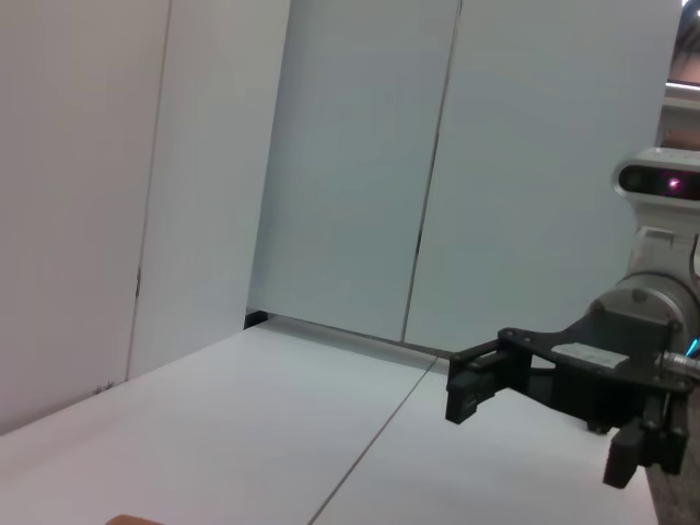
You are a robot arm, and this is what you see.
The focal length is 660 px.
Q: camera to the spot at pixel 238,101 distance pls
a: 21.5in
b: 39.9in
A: b: 39.9in
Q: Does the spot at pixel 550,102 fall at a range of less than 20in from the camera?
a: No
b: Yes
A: a: No
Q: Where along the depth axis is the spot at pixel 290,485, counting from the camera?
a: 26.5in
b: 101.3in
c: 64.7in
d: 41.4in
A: a: 26.5in
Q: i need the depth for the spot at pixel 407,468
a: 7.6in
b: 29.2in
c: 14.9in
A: b: 29.2in
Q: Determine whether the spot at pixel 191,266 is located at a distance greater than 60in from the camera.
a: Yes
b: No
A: b: No
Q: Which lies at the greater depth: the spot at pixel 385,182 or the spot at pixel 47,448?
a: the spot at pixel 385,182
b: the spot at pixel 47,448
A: a: the spot at pixel 385,182
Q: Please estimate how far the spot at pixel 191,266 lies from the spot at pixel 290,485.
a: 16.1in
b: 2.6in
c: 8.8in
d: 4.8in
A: a: 16.1in
